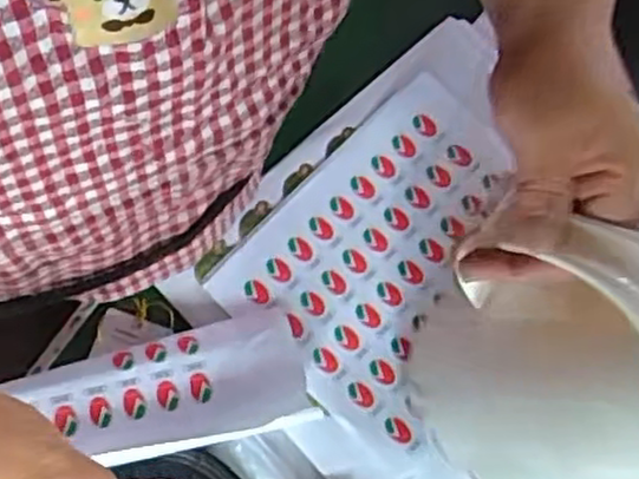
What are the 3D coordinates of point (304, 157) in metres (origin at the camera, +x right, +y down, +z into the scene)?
(-0.016, -0.060, 0.608)

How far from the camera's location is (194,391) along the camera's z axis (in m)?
0.519

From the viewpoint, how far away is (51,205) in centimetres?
33.5

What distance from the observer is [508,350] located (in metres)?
0.492

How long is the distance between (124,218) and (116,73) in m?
0.120

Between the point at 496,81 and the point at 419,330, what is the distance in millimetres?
218

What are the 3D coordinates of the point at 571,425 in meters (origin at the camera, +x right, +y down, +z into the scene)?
(0.121, 0.094, 0.442)

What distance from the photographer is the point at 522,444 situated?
1.551 feet

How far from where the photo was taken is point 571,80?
1.224 feet

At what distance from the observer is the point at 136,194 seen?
37.3 cm

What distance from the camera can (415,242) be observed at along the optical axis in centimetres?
60.1

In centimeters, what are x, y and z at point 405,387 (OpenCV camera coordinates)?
(5.2, 9.9, 56.5)

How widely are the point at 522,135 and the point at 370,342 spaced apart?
0.235 meters

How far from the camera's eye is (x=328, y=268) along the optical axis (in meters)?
0.588

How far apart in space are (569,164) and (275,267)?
0.250m

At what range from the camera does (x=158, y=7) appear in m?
0.257

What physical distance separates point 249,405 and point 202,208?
0.157 meters

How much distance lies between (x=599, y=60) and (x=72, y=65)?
22.9cm
